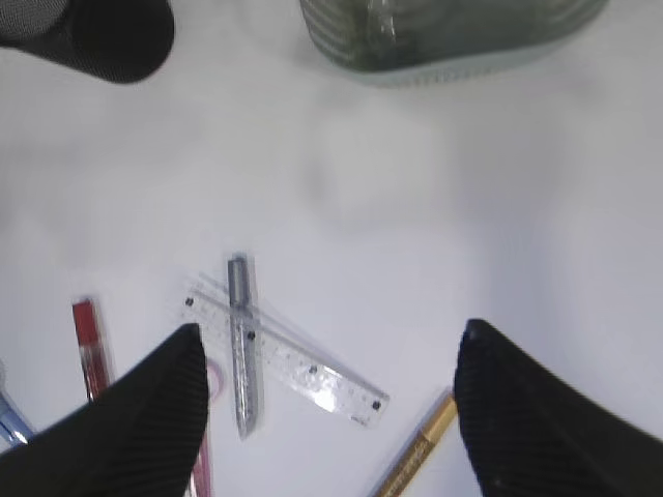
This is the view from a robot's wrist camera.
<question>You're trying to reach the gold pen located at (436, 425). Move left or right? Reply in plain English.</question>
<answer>In the photo, the gold pen located at (436, 425) is found to the right of the gripper.</answer>
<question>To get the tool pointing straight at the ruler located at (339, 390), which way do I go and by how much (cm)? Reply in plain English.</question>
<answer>Before approaching the ruler located at (339, 390), the arm must first move 1.0 centimeters right and 17.9 centimeters down.</answer>
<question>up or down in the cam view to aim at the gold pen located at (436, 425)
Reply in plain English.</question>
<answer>In the wrist camera image, pointing straight at the gold pen located at (436, 425) requires the gripper to move down.</answer>
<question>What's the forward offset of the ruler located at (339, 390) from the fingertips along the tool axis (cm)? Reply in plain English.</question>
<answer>Looking down the gripper's axis, the fingertips are behind the ruler located at (339, 390) by 17.9 centimeters.</answer>
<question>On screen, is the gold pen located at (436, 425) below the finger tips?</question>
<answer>Yes.</answer>
